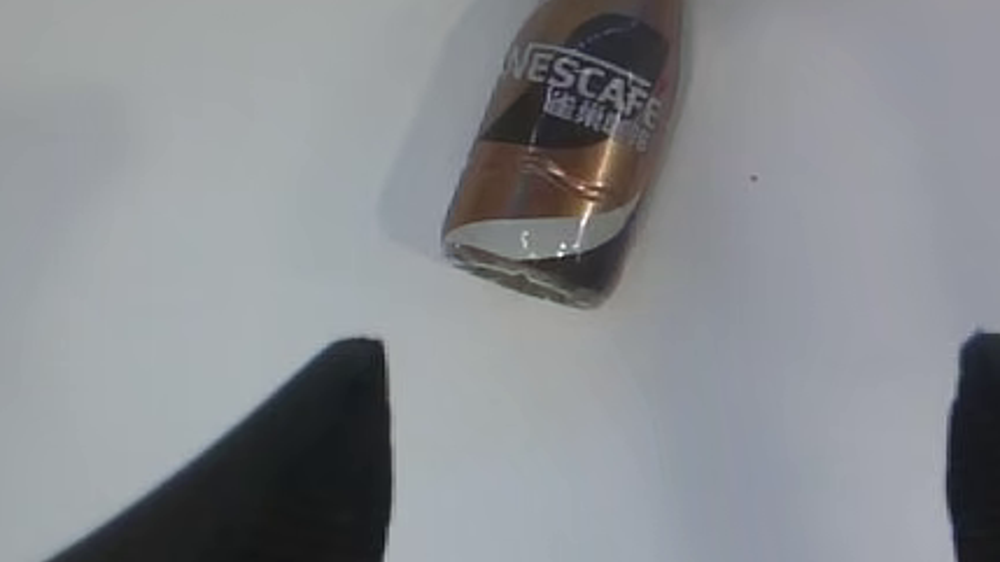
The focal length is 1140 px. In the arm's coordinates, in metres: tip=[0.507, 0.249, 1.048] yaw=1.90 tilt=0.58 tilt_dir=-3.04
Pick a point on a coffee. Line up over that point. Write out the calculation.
Coffee: at (583, 110)
Going straight down, the gripper lands at: (540, 361)
Gap right in the image ≈ 0.008 m
Gap up in the image ≈ 0.076 m
Image right, in the arm's axes = (cos(yaw), sin(yaw)) = (cos(1.90), sin(1.90)) = (-0.323, 0.946)
Image up, in the arm's axes = (-sin(yaw), cos(yaw)) = (-0.946, -0.323)
Move = gap right × image right + gap up × image up = 0.008 × (-0.323, 0.946) + 0.076 × (-0.946, -0.323) = (-0.074, -0.017) m
Target = tip + move = (0.507, 0.249) + (-0.074, -0.017) = (0.433, 0.232) m
Distance to move = √((-0.074)² + (-0.017)²) = 0.076 m
Already lined up (within 0.02 m)? 0.076 ≥ 0.02, so no
